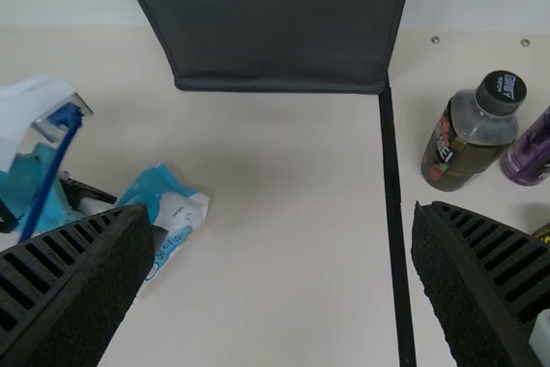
### Let's figure out how wide the bottle is.
Maybe 7.5 cm.

### what depth is the wet wipes pack at
Estimated at 41.2 cm.

### Where along the depth axis is the black strip seen at column 404, row 363, counting from the camera?
39.7 cm from the camera.

### Could you estimate how far the bottle is from the camera?
36.9 cm.

